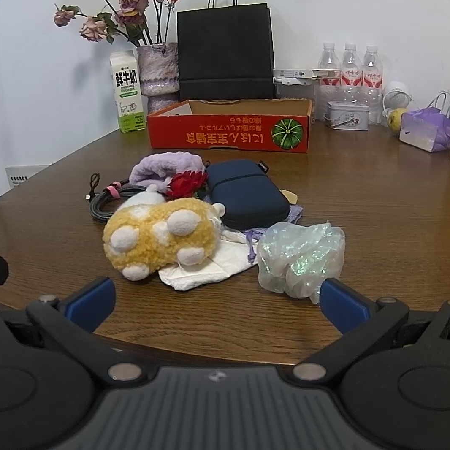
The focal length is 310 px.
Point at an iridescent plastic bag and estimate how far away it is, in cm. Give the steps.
Position in the image: (296, 258)
Edge pixels: (299, 298), (301, 226)
Size in the image = √((301 − 299)² + (298 − 226)²) = 72 px
Actual size ≈ 5.2 cm
Distance = focal length × actual size / size in the image = 310 × 5.2 / 72 = 22.4 cm
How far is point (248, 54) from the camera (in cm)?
72.1
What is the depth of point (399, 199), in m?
0.369
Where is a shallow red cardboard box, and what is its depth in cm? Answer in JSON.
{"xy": [249, 125], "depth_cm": 56.2}
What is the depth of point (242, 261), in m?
0.269
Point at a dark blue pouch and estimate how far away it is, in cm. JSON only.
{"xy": [251, 199], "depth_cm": 30.4}
